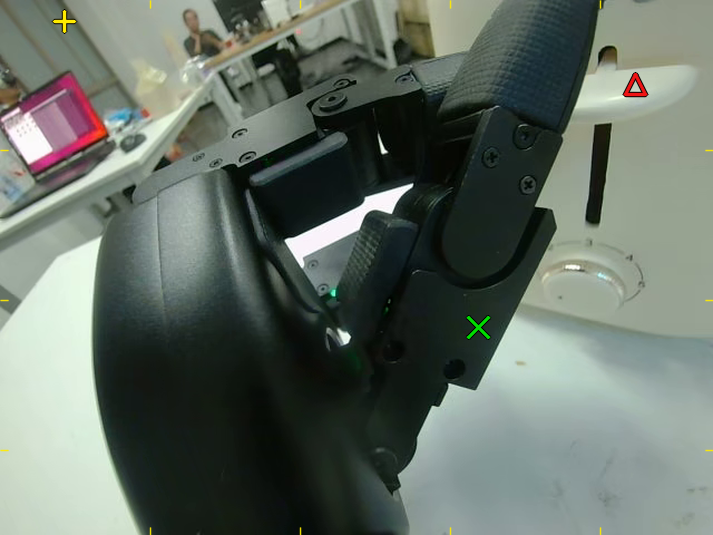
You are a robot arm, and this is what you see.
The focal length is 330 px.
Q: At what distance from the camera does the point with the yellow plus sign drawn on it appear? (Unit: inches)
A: Approx. 99.6 inches
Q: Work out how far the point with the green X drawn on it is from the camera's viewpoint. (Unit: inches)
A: Approx. 2.9 inches
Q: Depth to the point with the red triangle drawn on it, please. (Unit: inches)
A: Approx. 3.1 inches
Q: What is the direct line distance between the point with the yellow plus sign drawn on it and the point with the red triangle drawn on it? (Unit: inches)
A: Approx. 151.3 inches
